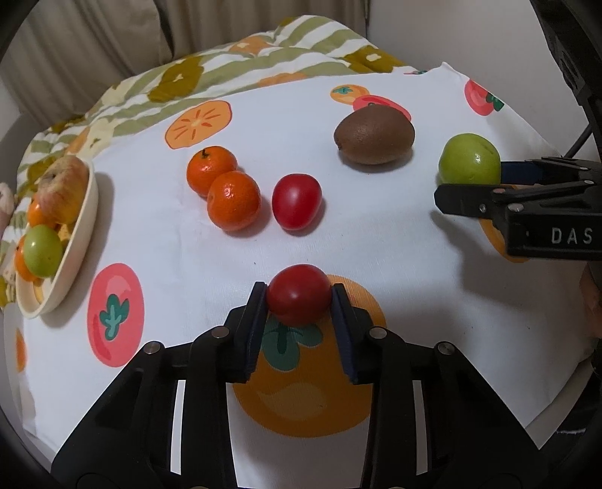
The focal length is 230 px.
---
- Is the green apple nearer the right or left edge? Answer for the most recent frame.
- Right.
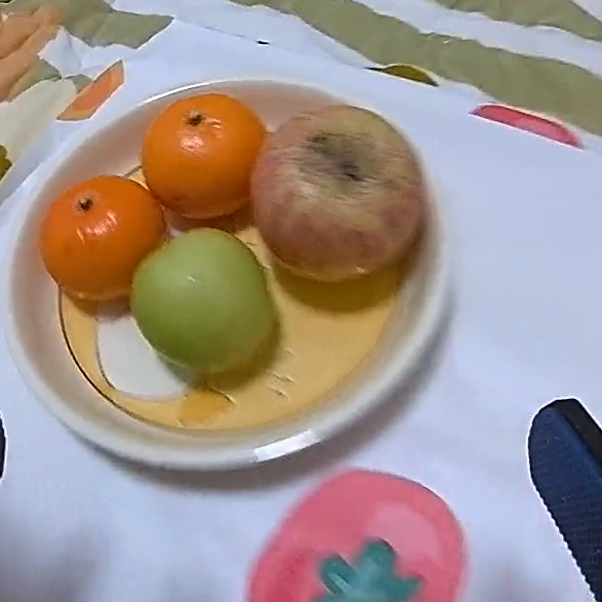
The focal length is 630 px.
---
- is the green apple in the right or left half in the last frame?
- Left.
